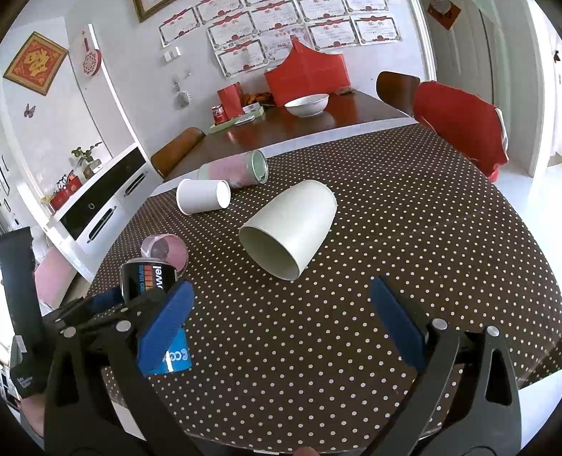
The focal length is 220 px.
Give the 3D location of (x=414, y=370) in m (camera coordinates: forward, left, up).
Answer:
(0.128, -0.108, -0.119)

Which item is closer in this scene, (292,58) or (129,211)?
(292,58)

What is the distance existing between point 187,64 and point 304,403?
1.561m

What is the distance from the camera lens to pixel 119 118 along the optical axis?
46.40 inches

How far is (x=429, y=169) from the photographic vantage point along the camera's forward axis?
0.978 feet

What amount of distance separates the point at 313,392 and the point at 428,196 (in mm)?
278

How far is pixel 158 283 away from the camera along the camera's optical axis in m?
0.182

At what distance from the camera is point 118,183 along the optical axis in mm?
1157

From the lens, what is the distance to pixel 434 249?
20.2cm

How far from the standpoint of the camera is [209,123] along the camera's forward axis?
4.197 ft

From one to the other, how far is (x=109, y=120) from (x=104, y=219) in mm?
846

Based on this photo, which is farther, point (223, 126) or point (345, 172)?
point (223, 126)

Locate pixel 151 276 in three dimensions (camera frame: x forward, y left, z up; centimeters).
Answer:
(18.0, 12.2, -4.8)

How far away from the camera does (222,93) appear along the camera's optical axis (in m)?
1.017

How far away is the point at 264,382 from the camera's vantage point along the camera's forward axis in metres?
0.165

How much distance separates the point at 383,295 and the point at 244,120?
1033mm

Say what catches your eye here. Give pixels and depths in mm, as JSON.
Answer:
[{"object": "cream cup", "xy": [291, 232], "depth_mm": 204}]

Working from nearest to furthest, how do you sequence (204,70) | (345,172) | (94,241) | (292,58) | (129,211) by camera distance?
1. (345,172)
2. (292,58)
3. (94,241)
4. (204,70)
5. (129,211)
